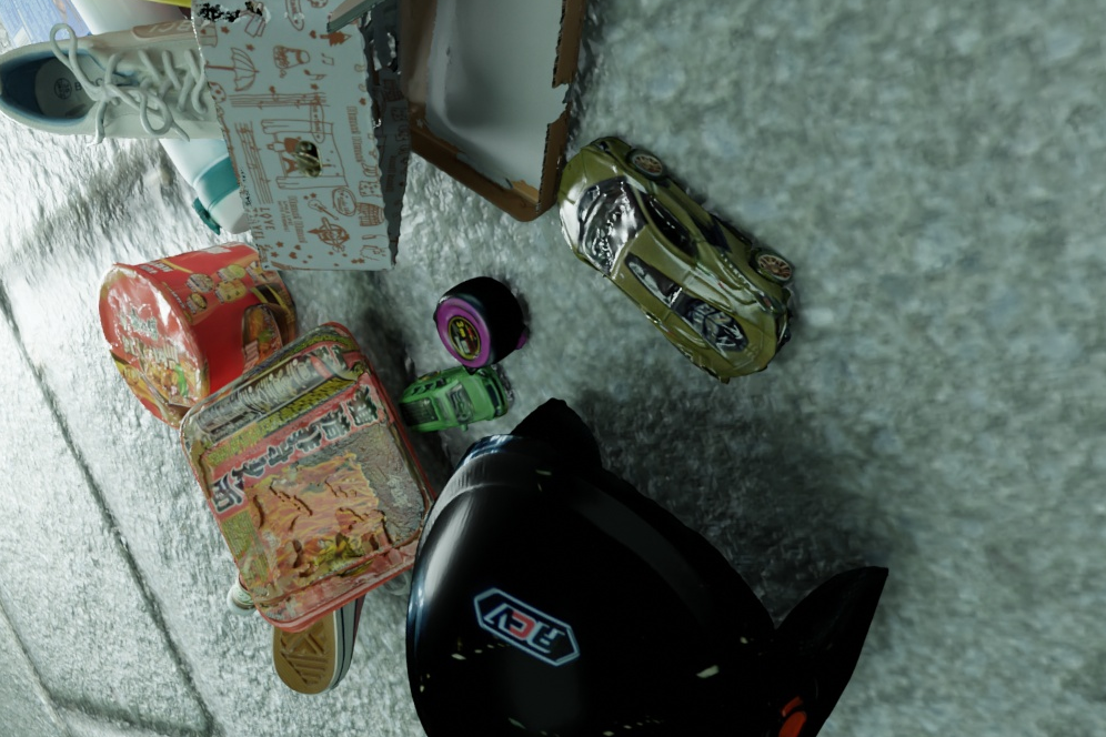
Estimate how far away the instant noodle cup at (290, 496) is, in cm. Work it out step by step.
Opposite edges: (249, 369), (372, 589)
True span ≈ 18.7 cm
Span in the image = √((372 − 249)² + (589 − 369)²) = 252 px
Focal length ≈ 1020 px
Distance = focal length × true span ÷ span in the image = 1020 × 18.7 ÷ 252 = 75.7 cm
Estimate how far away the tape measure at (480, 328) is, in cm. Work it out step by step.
Opposite edges: (441, 341), (520, 302)
True span ≈ 5.7 cm
Span in the image = √((520 − 441)² + (341 − 302)²) = 88 px
Distance = focal length × true span ÷ span in the image = 1020 × 5.7 ÷ 88 = 66.1 cm
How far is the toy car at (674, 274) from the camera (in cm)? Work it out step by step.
Opposite edges: (563, 169), (784, 346)
True span ≈ 15.1 cm
Span in the image = √((784 − 563)² + (346 − 169)²) = 283 px
Distance = focal length × true span ÷ span in the image = 1020 × 15.1 ÷ 283 = 54.4 cm
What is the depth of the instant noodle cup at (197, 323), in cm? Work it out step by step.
Opposite edges: (128, 386), (277, 273)
True span ≈ 15.2 cm
Span in the image = √((277 − 128)² + (386 − 273)²) = 187 px
Distance = focal length × true span ÷ span in the image = 1020 × 15.2 ÷ 187 = 82.9 cm
